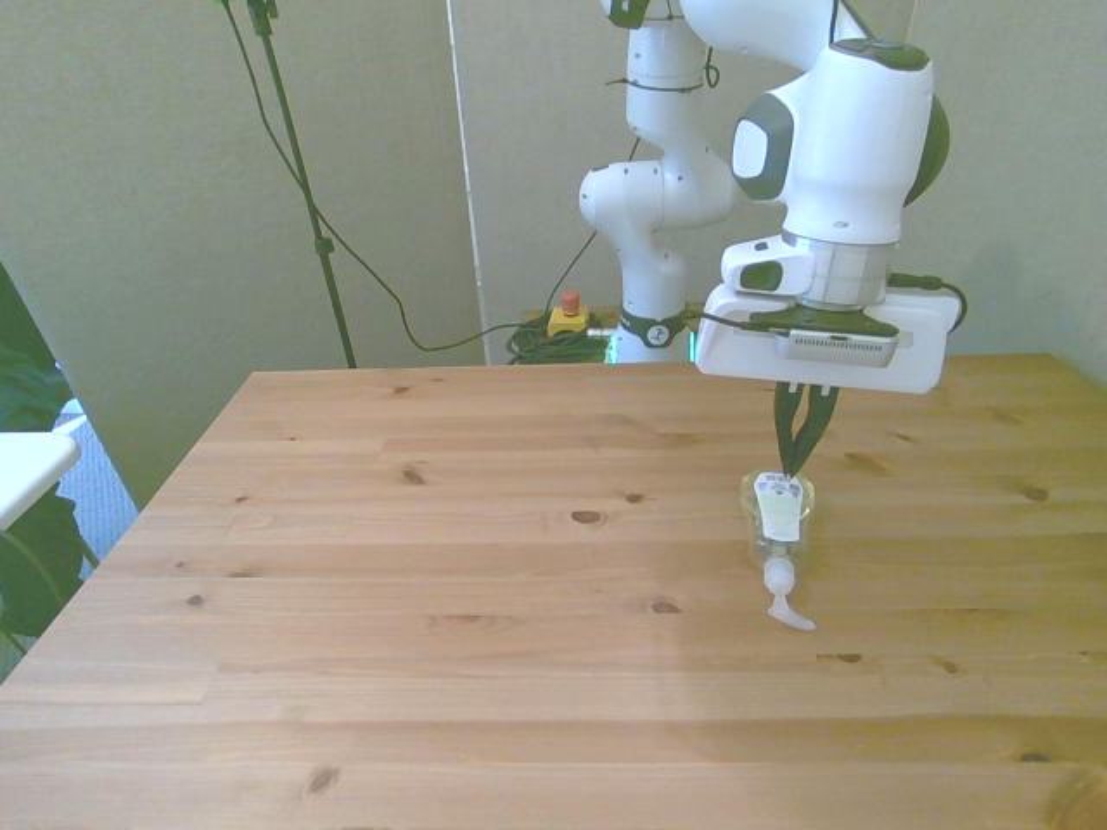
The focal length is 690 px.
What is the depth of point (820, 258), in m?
0.509
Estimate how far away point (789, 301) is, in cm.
54.7
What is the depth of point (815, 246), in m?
0.509
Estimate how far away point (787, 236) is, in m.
0.529
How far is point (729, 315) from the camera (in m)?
0.561
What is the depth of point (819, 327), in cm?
55.7
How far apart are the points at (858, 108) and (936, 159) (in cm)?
14.7
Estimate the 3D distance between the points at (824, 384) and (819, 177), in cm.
17.5
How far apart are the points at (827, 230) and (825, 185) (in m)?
0.032
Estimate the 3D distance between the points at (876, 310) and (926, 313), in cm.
3.7
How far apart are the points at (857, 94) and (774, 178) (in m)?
0.088
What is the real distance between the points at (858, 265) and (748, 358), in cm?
11.3
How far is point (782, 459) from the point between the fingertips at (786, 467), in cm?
1.9
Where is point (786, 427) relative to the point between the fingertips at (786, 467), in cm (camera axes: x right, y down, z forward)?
-1.0, -3.7, -2.9
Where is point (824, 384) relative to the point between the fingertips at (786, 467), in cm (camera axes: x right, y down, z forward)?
1.4, -7.5, -5.3
